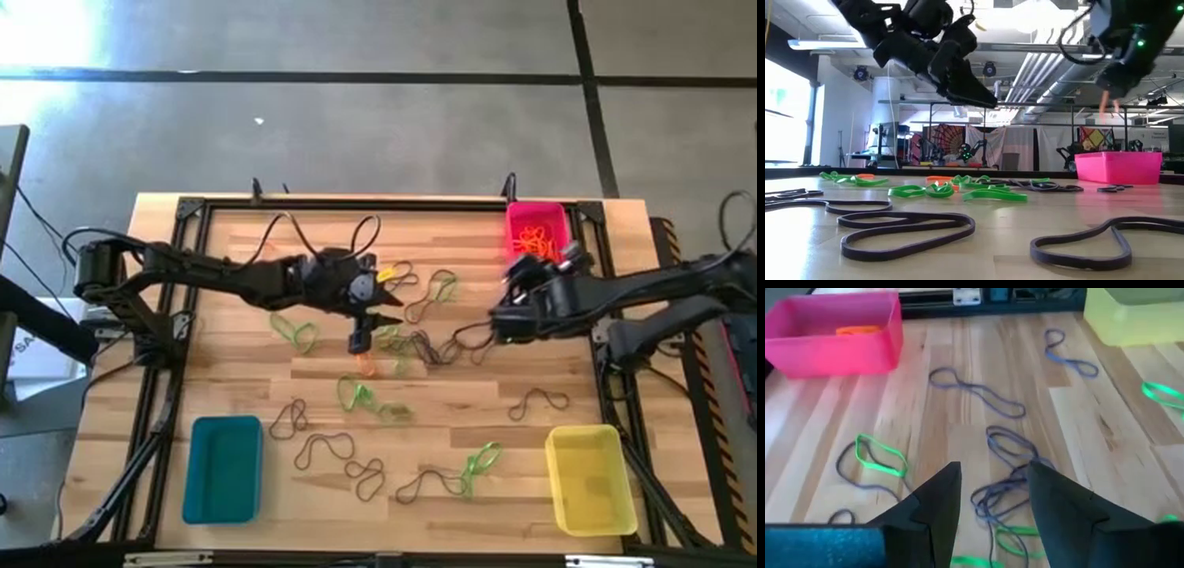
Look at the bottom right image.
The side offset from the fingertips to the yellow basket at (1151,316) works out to 237 mm right.
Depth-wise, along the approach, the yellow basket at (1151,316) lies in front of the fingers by 285 mm.
